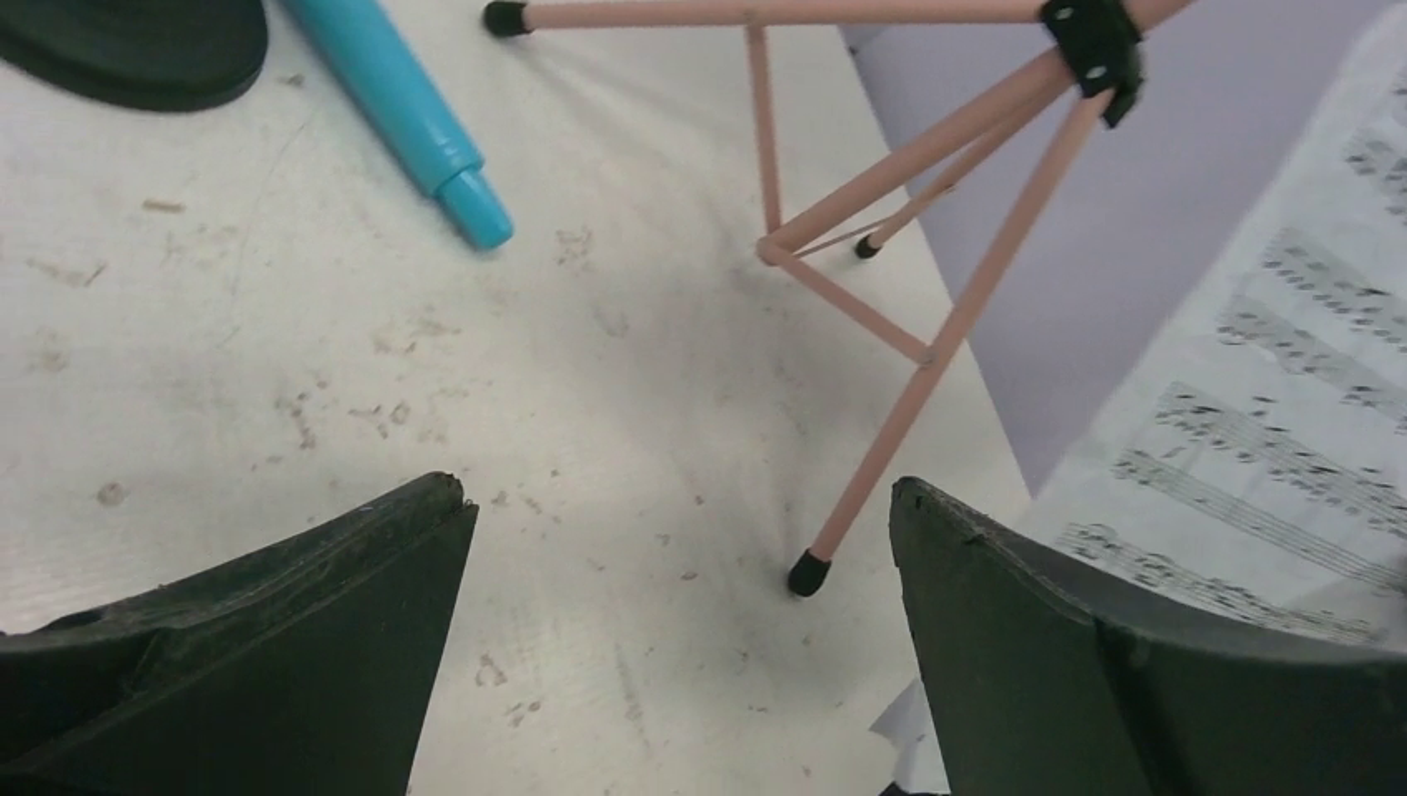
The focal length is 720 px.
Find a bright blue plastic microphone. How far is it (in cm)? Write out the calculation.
Position in the image: (390, 100)
Opposite edges: (376, 132), (437, 91)
Span in the image = √((437 - 376)² + (132 - 91)²) = 73 px
True span ≈ 3.4 cm
Depth = focal length · true span / span in the image = 720 · 3.4 / 73 = 33.5 cm
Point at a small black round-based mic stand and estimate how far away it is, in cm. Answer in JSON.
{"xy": [133, 42], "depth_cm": 26.0}
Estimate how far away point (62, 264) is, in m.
0.234
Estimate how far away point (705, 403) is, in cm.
43.7
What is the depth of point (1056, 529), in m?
0.192
